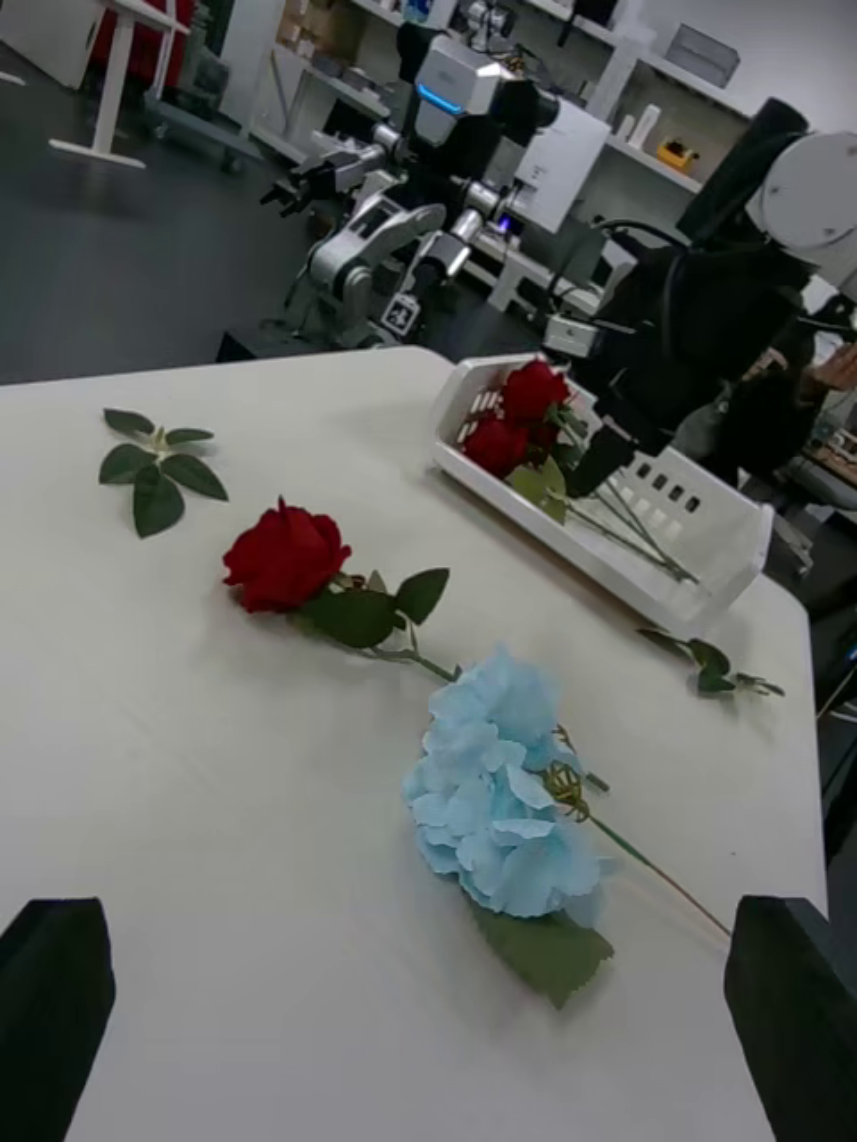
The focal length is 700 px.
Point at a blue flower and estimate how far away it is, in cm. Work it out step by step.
Pixel: (500, 786)
Opposite edges: (463, 672), (527, 919)
Span in pixels = sqrt((527 - 463)^2 + (919 - 672)^2) = 255 px
Actual span: about 14.0 cm
Depth = focal length * actual span / span in pixels = 700 * 14.0 / 255 = 38.4 cm
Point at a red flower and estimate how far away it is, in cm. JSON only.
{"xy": [286, 552], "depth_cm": 44.0}
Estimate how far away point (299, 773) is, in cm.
38.6
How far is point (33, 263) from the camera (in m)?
2.620
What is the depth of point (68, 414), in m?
0.549
